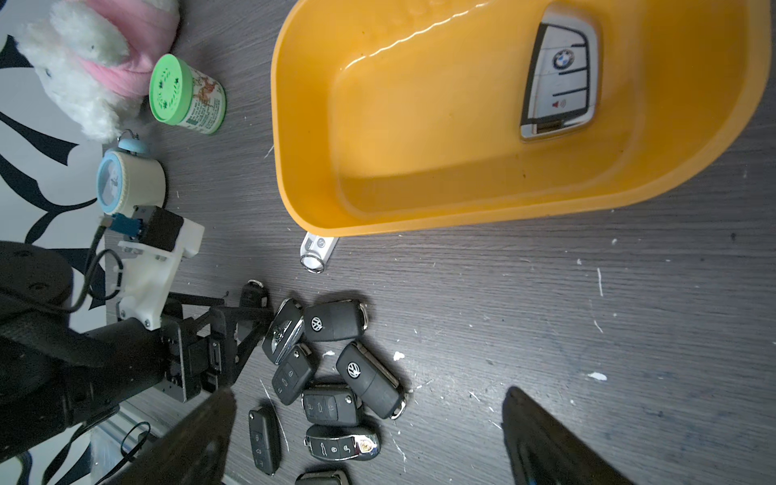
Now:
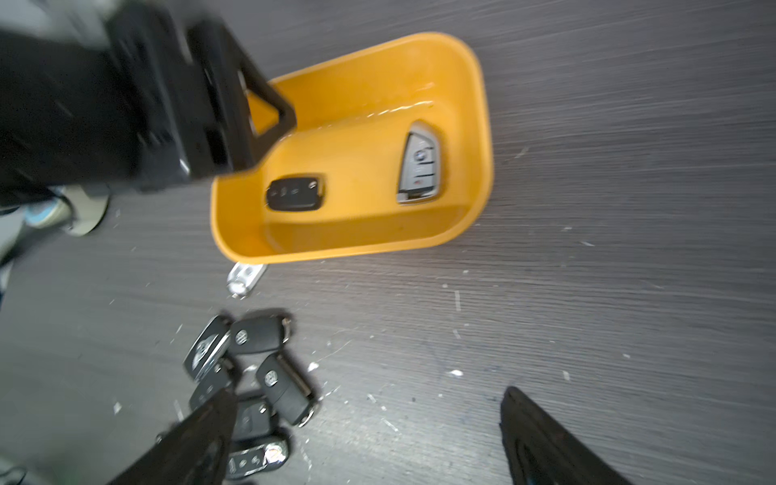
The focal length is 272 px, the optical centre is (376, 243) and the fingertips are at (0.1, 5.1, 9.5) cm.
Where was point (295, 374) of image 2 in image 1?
[378, 363]
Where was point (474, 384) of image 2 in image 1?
[627, 392]
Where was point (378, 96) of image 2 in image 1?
out of view
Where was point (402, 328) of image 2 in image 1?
[513, 317]
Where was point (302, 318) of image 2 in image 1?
[381, 302]
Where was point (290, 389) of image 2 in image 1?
[377, 379]
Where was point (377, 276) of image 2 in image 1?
[474, 251]
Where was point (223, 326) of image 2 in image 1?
[296, 310]
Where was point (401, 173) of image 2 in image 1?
[530, 91]
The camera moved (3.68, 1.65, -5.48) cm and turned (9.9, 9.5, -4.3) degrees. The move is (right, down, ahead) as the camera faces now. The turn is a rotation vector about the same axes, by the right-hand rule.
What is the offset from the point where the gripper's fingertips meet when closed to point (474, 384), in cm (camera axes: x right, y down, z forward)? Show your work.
Same point in image 1: (627, 392)
Lens distortion: small
Corrected for the turn = (627, 392) rotated by (-9.9, -9.5, 4.3) degrees = (564, 452)
Disparity in x = 564 − 474 = 90 px
Pixels from centre = 564 − 376 = 188 px
Depth = (focal length × move right − pixels from centre × move ahead) / disparity = (272 × 3.68 − 188 × (-5.48)) / 90 = (1000.96 − (-1030.24)) / 90 = 2031.2 / 90 = 22.6 cm
Right of the camera ≈ 8.2 cm
Down from the camera ≈ 10.9 cm
From the fingertips = (right, down, depth) − fingertips = (8.2, 10.9, 22.6) − (0.1, 5.1, 9.5) = (8.1, 5.8, 13.1) cm
Would the fingertips close on that exact spot? no
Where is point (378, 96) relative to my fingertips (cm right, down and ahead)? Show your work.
Same point in image 1: out of view, so can't triangulate
Depth by eye ≈ 26.9 cm
Right of the camera ≈ 0.2 cm
Down from the camera ≈ -13.6 cm
From the fingertips = (right, down, depth) − fingertips = (0.2, -13.6, 26.9) − (0.1, 5.1, 9.5) = (0.1, -18.7, 17.4) cm
Would the fingertips close on that exact spot? no
